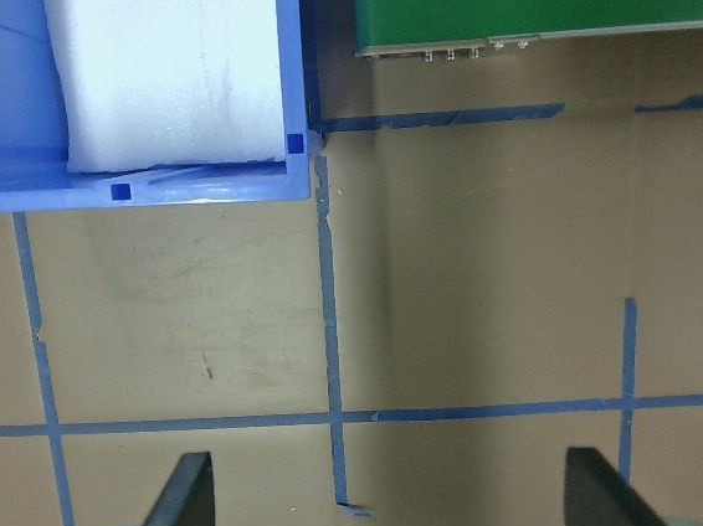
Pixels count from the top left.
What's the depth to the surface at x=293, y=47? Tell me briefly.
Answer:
Looks like 0.292 metres.
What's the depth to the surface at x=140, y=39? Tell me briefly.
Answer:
Looks like 0.392 metres.
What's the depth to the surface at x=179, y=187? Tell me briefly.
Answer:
Looks like 0.305 metres.
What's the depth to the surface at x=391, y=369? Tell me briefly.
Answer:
Looks like 0.477 metres.
